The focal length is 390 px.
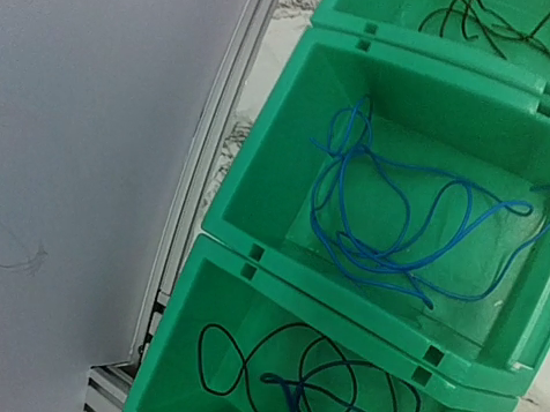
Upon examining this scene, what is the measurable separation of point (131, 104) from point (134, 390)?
0.701 feet

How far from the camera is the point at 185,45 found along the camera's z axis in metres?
0.323

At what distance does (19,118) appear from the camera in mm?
213

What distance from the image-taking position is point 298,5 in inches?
11.58

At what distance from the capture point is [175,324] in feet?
0.625

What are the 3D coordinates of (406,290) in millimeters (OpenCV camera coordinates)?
(74, 47, 208)

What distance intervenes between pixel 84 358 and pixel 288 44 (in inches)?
12.59

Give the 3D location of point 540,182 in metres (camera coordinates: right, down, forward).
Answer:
(0.150, -0.016, 0.187)

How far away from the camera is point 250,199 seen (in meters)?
0.199

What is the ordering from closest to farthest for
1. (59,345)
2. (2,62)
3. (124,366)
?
(2,62), (59,345), (124,366)

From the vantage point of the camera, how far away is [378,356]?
0.145m

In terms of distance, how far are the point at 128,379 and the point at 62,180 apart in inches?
7.54

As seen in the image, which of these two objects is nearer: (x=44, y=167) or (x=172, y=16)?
(x=44, y=167)

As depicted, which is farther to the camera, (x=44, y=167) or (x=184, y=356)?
(x=44, y=167)

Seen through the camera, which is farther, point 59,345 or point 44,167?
point 59,345

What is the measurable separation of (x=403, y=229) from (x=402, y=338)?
0.091 meters

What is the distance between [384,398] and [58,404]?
11.06 inches

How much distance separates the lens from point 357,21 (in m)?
0.178

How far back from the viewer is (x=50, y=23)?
0.211 meters

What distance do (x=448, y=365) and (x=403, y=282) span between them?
8.6cm

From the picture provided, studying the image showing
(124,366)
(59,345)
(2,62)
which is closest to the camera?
(2,62)

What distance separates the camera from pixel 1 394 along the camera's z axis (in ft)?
0.757

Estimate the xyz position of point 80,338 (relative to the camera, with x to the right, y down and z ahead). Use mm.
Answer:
(-170, 113, 297)
